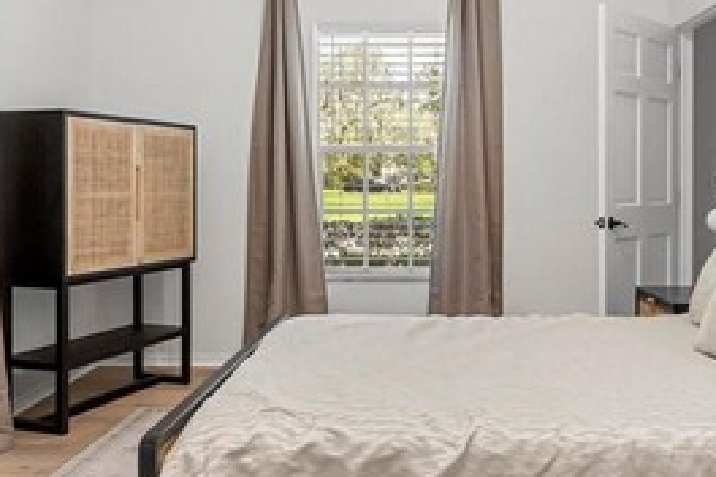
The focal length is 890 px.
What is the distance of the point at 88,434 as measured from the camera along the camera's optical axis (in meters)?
3.90

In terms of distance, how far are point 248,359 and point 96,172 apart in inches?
69.8

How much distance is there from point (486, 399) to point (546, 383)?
0.75ft

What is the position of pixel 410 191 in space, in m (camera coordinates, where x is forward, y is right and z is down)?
(5.12, 0.31, -0.28)

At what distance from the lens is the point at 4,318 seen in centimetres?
403

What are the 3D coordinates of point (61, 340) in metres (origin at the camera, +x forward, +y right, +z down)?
(3.89, -1.25, 0.43)

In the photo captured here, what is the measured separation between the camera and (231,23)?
5036mm

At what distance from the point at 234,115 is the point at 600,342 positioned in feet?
9.60

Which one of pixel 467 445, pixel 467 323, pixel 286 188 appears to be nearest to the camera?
pixel 467 445

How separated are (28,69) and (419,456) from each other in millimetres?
3337

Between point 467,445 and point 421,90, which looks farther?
point 421,90

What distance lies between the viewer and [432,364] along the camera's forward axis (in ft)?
8.05

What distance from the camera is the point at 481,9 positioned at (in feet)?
15.8

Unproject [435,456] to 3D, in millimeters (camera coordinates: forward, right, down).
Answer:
(1793, 158, 434)

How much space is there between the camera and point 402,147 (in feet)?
16.7

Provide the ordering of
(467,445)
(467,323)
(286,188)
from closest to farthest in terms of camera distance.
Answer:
1. (467,445)
2. (467,323)
3. (286,188)

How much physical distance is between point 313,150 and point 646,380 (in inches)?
120

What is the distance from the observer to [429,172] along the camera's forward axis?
5.11 meters

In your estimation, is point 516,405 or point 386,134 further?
point 386,134

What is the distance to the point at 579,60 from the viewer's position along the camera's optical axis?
490cm

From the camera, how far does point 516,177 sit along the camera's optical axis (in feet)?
16.2

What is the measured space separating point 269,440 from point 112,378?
3331 mm

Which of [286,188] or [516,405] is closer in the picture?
[516,405]
